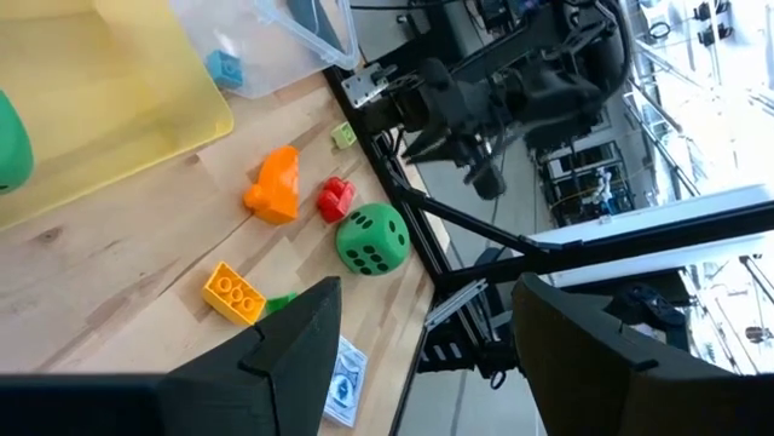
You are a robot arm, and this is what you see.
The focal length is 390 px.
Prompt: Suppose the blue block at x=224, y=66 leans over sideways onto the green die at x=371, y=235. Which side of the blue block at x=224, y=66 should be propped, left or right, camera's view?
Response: Right

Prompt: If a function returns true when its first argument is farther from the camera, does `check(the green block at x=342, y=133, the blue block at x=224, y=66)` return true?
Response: Yes

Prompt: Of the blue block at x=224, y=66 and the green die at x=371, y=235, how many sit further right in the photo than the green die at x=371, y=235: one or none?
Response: None

